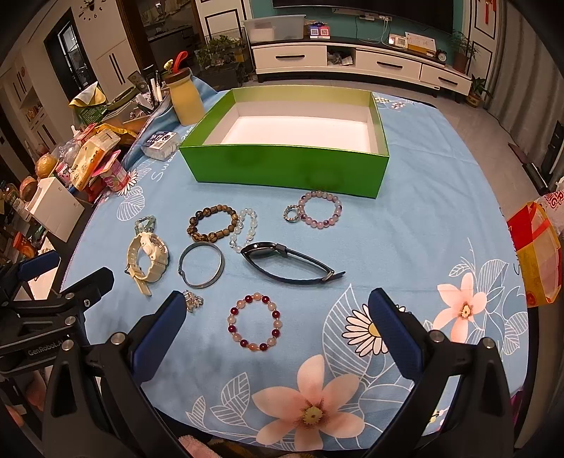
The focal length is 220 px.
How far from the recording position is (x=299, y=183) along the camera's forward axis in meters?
0.283

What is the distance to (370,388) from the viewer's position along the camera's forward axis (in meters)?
0.154

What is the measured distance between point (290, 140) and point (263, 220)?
0.168 m

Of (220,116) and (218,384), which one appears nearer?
(218,384)

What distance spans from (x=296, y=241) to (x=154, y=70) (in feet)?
1.922

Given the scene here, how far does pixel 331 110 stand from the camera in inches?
14.36

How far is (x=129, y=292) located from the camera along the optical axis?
0.235m

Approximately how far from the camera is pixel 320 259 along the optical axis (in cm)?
23.5

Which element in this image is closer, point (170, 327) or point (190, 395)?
point (170, 327)

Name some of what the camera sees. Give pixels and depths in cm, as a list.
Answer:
- empty green box [282,169]: 26.7 cm
- blue floral table [440,198]: 25.8 cm

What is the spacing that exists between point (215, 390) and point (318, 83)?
76.11 inches

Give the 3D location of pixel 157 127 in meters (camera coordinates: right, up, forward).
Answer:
(-0.277, 0.234, 0.400)

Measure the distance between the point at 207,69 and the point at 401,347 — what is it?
217.5 cm

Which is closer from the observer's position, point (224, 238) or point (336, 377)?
point (336, 377)

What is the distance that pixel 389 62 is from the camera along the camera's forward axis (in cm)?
120.2

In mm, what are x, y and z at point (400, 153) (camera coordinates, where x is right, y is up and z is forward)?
(211, 131, 315)

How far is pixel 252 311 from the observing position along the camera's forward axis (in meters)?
0.213

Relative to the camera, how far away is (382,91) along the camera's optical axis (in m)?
1.368
